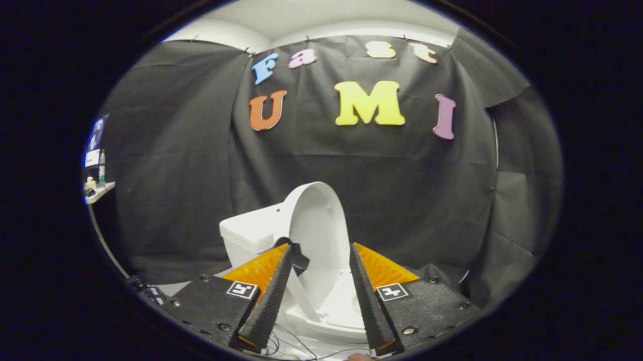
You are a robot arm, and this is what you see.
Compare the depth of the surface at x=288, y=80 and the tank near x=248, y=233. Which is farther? The surface at x=288, y=80 sits farther back.
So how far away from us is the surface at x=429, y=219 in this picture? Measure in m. Roughly 0.845 meters.
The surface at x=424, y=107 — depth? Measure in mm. 715 millimeters or so.
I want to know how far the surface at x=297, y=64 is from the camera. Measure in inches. Around 35.9 inches.
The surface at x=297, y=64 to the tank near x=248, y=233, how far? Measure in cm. About 135.7 centimeters, straight-line.
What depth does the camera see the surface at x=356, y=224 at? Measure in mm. 1016 millimeters.
